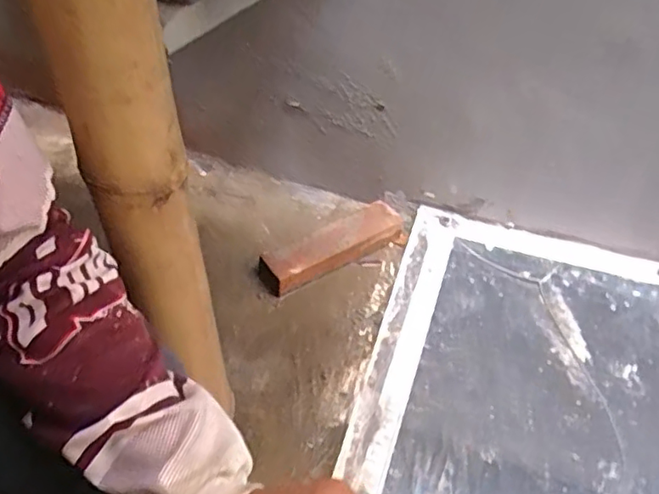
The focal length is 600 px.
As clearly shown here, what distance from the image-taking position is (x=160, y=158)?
420 millimetres

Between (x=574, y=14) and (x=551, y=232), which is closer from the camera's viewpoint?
(x=574, y=14)

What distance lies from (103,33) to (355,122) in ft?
1.96

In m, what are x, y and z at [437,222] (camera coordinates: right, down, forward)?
(0.173, -0.039, 0.954)

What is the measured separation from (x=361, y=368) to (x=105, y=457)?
18.15 inches

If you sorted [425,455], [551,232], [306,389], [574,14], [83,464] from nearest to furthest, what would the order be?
[83,464] < [425,455] < [306,389] < [574,14] < [551,232]

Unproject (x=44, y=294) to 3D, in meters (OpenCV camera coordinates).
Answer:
(-0.180, 0.030, 0.376)

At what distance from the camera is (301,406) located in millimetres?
746

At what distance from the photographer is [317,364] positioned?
789mm

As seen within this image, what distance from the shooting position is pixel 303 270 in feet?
2.79

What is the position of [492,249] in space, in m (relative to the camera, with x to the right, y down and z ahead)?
(0.254, 0.005, 0.933)

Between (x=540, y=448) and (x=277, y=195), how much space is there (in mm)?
559

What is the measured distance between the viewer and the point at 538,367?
2.577 ft

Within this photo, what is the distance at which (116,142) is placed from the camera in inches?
15.54

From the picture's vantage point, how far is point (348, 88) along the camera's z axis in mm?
881

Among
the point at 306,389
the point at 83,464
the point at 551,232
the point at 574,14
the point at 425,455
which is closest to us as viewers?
the point at 83,464

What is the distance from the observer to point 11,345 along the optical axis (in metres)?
0.37

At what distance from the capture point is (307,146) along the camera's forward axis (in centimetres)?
98.0

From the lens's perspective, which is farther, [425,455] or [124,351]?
[425,455]

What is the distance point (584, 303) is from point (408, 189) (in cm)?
31.5

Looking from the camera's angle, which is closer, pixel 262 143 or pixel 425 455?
pixel 425 455

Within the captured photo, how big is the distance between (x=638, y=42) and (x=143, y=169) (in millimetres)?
706

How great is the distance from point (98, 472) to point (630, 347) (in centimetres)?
70.3
